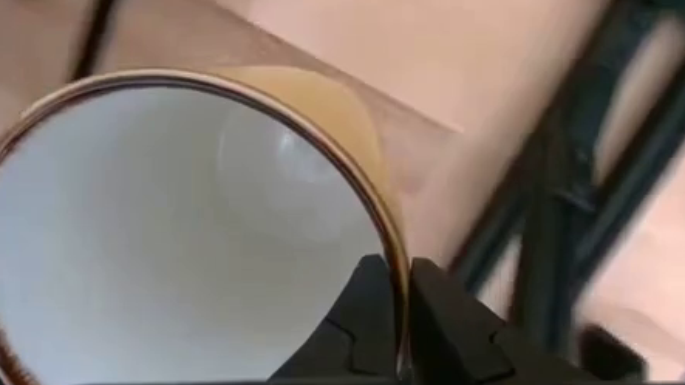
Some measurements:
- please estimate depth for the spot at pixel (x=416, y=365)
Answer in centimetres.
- Close to 9.1 centimetres.
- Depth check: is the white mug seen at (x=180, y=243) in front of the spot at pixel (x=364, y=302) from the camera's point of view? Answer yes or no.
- No.
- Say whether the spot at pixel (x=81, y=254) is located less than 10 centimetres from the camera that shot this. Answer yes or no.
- No.
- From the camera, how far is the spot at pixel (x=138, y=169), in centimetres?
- It's about 13.7 centimetres away.
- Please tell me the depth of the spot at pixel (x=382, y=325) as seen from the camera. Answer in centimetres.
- Depth: 7.4 centimetres.
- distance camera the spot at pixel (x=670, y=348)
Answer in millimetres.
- Around 332 millimetres.
